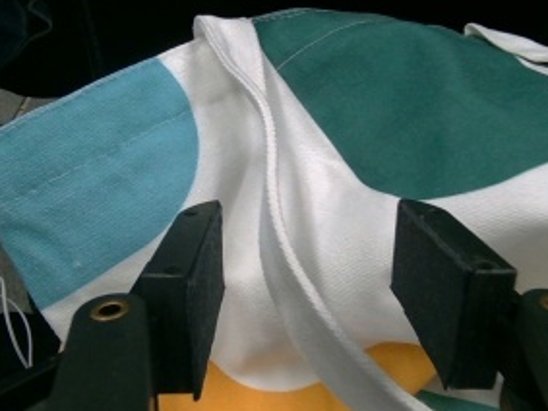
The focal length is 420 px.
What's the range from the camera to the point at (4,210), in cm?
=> roughly 14.7 cm
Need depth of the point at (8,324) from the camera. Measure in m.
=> roughly 0.356 m
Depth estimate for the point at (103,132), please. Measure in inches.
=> roughly 6.2 in
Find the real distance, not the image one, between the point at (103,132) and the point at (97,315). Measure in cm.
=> roughly 10.7 cm
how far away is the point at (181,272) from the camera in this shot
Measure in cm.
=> roughly 7.3 cm
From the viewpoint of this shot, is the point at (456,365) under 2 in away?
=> no
